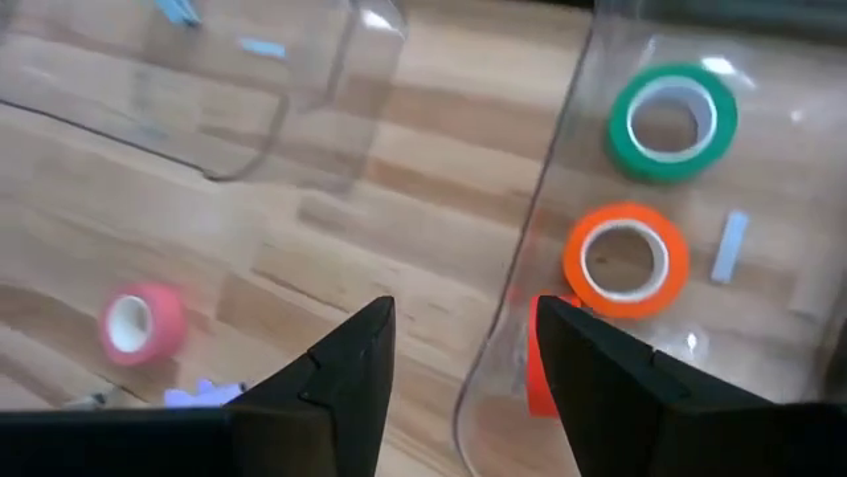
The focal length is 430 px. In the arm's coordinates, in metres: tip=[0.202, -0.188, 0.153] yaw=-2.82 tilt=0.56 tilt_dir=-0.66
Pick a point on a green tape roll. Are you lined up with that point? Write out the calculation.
Green tape roll: pixel (683, 84)
Where the gripper would land: (537, 292)
Gap right in the picture ≈ 0.081 m
Gap up in the picture ≈ 0.111 m
Picture right, in the arm's axes = (cos(yaw), sin(yaw)) = (cos(-2.82), sin(-2.82)) = (-0.949, -0.316)
Picture up, in the arm's axes = (-sin(yaw), cos(yaw)) = (0.316, -0.949)
Move = gap right × picture right + gap up × picture up = 0.081 × (-0.949, -0.316) + 0.111 × (0.316, -0.949) = (-0.042, -0.131) m
Target = tip + move = (0.202, -0.188) + (-0.042, -0.131) = (0.160, -0.319) m
Distance to move = √((-0.042)² + (-0.131)²) = 0.138 m
Lined up (within 0.02 m)? 0.138 ≥ 0.02, so no
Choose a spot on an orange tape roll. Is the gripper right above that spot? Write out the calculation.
Orange tape roll: pixel (633, 304)
Where the gripper would land: (537, 292)
Gap right in the picture ≈ 0.052 m
Gap up in the picture ≈ -0.005 m
Picture right, in the arm's axes = (cos(yaw), sin(yaw)) = (cos(-2.82), sin(-2.82)) = (-0.949, -0.316)
Picture up, in the arm's axes = (-sin(yaw), cos(yaw)) = (0.316, -0.949)
Move = gap right × picture right + gap up × picture up = 0.052 × (-0.949, -0.316) + (-0.005) × (0.316, -0.949) = (-0.051, -0.012) m
Target = tip + move = (0.202, -0.188) + (-0.051, -0.012) = (0.151, -0.200) m
Distance to move = √((-0.051)² + (-0.012)²) = 0.052 m
Lined up (within 0.02 m)? 0.052 ≥ 0.02, so no
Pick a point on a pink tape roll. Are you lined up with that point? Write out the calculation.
Pink tape roll: pixel (142, 319)
Where the gripper would land: (537, 292)
Gap right in the picture ≈ -0.318 m
Gap up in the picture ≈ -0.025 m
Picture right, in the arm's axes = (cos(yaw), sin(yaw)) = (cos(-2.82), sin(-2.82)) = (-0.949, -0.316)
Picture up, in the arm's axes = (-sin(yaw), cos(yaw)) = (0.316, -0.949)
Move = gap right × picture right + gap up × picture up = -0.318 × (-0.949, -0.316) + (-0.025) × (0.316, -0.949) = (0.294, 0.124) m
Target = tip + move = (0.202, -0.188) + (0.294, 0.124) = (0.496, -0.064) m
Distance to move = √(0.294² + 0.124²) = 0.319 m
Lined up (within 0.02 m)? 0.319 ≥ 0.02, so no
